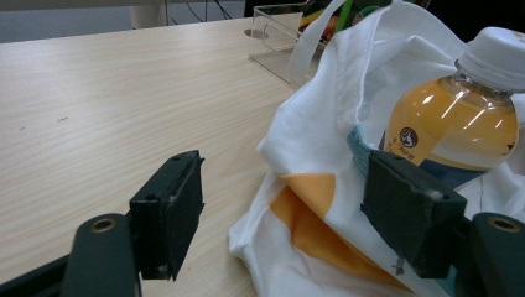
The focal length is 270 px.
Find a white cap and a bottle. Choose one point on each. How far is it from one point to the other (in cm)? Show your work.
White cap: pixel (490, 61), depth ≈ 11.8 cm
Bottle: pixel (452, 133), depth ≈ 13.1 cm
Difference in the image plane ≈ 3.2 cm
Depth difference = 13.1 - 11.8 = 1.3 cm
Straight-line distance = sqrt(difference in the image plane^2 + depth difference^2) = sqrt(3.2^2 + 1.3^2) = 3.5 cm
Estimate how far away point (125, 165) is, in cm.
24.4
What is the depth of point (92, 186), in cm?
22.2
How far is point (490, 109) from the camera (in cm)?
12.7
